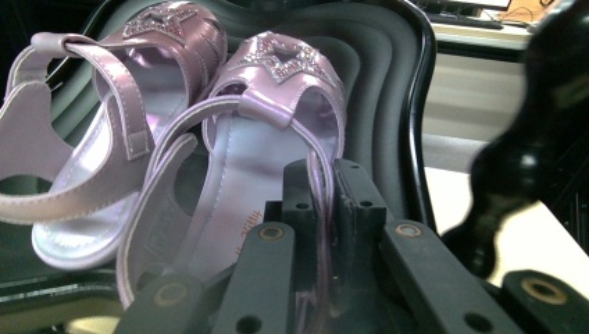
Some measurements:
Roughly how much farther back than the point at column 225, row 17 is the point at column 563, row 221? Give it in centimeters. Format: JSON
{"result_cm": 84}

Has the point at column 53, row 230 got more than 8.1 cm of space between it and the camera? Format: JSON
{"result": true}

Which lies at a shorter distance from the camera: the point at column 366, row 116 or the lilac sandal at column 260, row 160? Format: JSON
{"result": "lilac sandal at column 260, row 160"}

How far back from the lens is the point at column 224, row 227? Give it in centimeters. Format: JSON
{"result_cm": 13}

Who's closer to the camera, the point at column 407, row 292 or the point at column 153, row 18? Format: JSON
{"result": "point at column 407, row 292"}

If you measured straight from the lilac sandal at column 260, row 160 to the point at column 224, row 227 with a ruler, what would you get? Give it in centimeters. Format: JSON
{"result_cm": 4}

